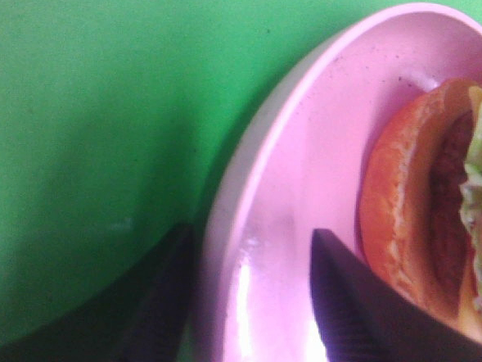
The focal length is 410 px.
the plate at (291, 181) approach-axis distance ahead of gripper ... 0.020 meters
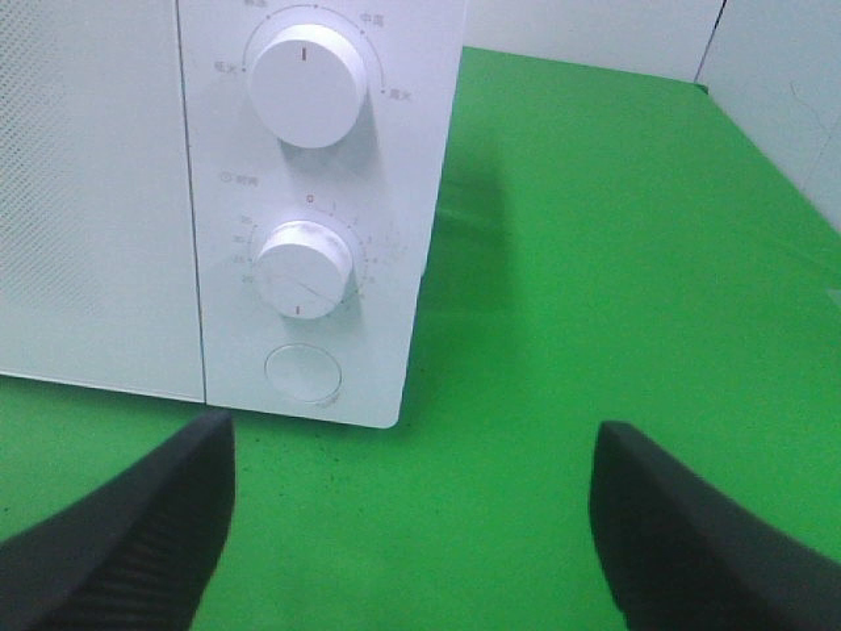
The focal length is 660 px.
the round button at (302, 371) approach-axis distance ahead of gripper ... 0.168 meters
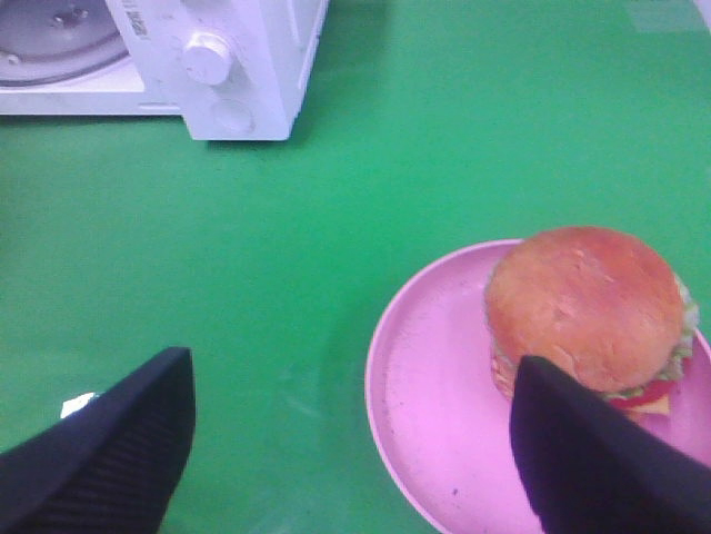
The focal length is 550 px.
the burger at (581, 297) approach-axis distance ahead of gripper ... 0.142 meters
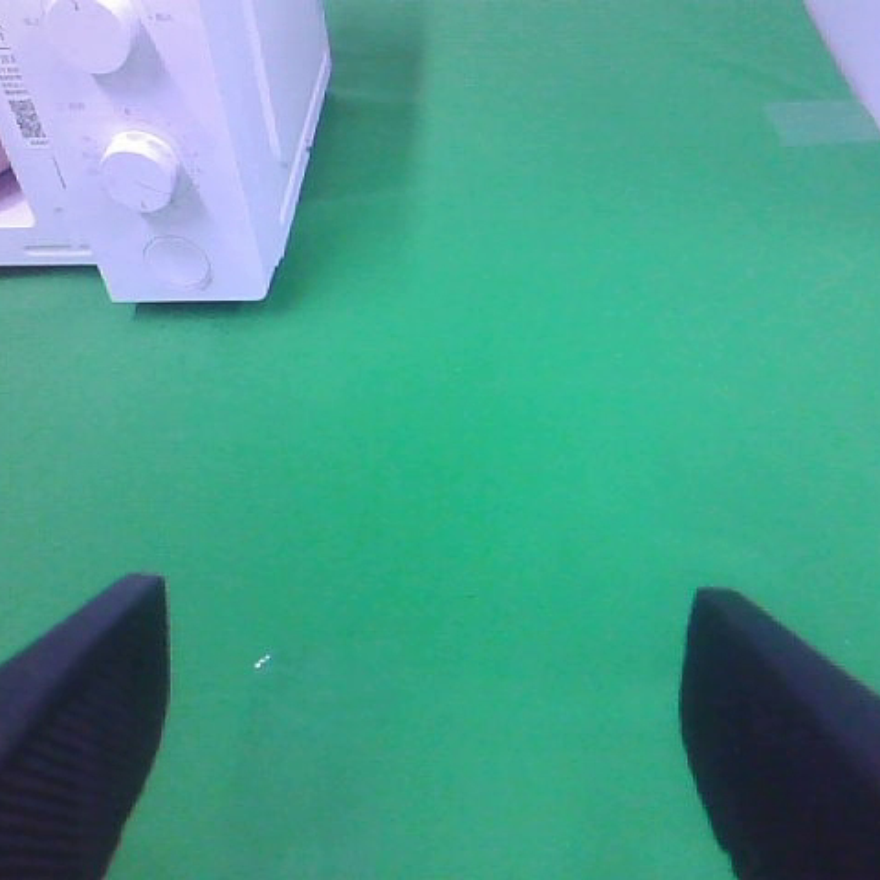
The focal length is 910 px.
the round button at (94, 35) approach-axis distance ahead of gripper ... 0.338 meters
